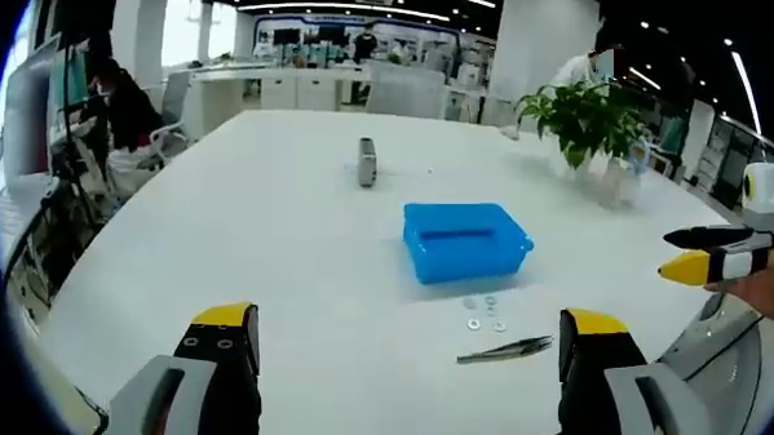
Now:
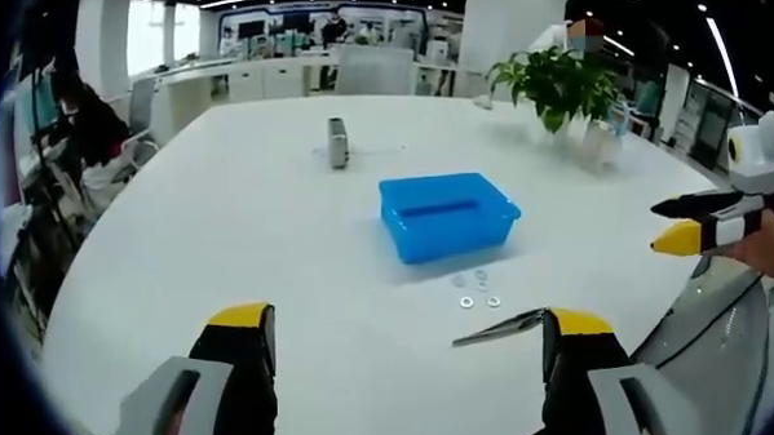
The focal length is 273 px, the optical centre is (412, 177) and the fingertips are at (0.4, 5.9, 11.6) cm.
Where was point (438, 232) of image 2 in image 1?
[454, 257]
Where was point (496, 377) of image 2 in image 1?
[495, 396]
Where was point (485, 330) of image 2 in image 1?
[488, 351]
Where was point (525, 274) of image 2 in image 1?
[534, 302]
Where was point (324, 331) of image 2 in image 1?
[337, 339]
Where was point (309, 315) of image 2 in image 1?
[323, 323]
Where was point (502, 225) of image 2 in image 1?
[515, 255]
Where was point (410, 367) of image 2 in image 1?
[415, 379]
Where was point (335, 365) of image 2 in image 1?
[343, 372]
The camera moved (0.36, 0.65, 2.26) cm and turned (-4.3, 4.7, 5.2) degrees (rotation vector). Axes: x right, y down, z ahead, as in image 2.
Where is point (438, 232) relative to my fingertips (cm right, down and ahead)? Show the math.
Same point in image 1: (454, 257)
Lens distortion: small
With the camera's turn undone = (454, 257) rotated by (4.3, -4.7, -5.2) degrees = (437, 232)
Disparity in x = 437 - 438 = -1 px, too small to triangulate
Estimated depth ≈ 30.2 cm
Right of the camera ≈ 3.0 cm
Down from the camera ≈ 6.2 cm
From the fingertips = (right, down, depth) - fingertips = (3.0, 6.2, 30.2) - (0.4, 5.9, 11.6) = (2.6, 0.3, 18.6) cm
Between the fingers? no
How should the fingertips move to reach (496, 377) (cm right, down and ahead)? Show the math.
Same point in image 1: (495, 396)
Lens distortion: too large to triangulate
Estimated depth ≈ 19.3 cm
Right of the camera ≈ 7.8 cm
Down from the camera ≈ 18.4 cm
From the fingertips = (right, down, depth) - fingertips = (7.8, 18.4, 19.3) - (0.4, 5.9, 11.6) = (7.4, 12.5, 7.7) cm
Between the fingers? no
